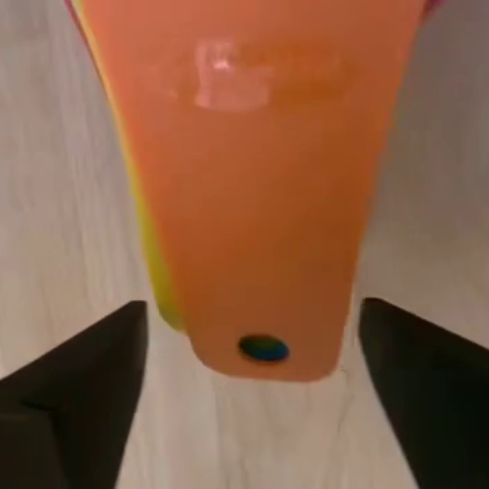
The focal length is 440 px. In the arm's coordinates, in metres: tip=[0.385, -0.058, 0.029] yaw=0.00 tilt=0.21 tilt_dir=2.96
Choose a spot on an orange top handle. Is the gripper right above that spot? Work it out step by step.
Orange top handle: at (254, 204)
Spot straight below the gripper: (257, 325)
Gap right in the picture: about 0.003 m
Gap up in the picture: about 0.038 m
Picture right, in the arm's axes = (cos(yaw), sin(yaw)) = (cos(0.00), sin(0.00)) = (1.000, 0.000)
Picture up, in the arm's axes = (-sin(yaw), cos(yaw)) = (0.000, 1.000)
Move = gap right * picture right + gap up * picture up = 0.003 * (1.000, 0.000) + 0.038 * (0.000, 1.000) = (0.003, 0.038) m
New position = tip + move = (0.385, -0.058) + (0.003, 0.038) = (0.388, -0.020) m
Length of the move = sqrt(0.003^2 + 0.038^2) = 0.038 m
Lined up (within 0.02 m)? 0.038 >= 0.02, so no
